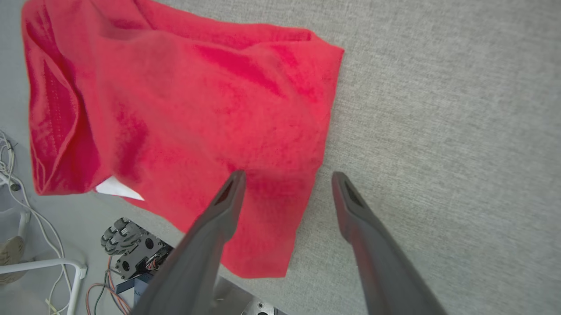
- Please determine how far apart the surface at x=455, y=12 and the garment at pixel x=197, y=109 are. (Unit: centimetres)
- About 15.2 centimetres.
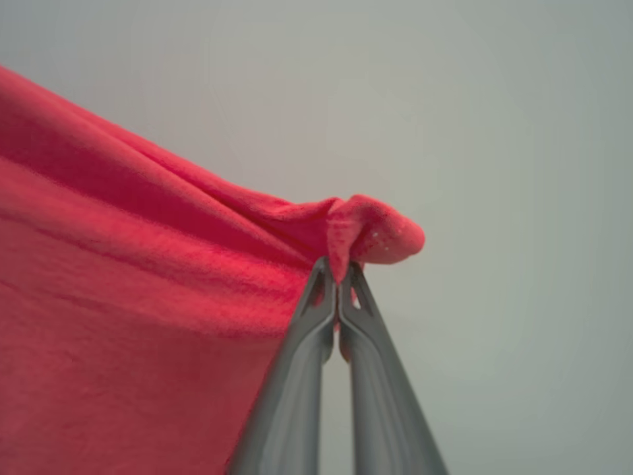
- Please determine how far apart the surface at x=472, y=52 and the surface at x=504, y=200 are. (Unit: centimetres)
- About 9.3 centimetres.
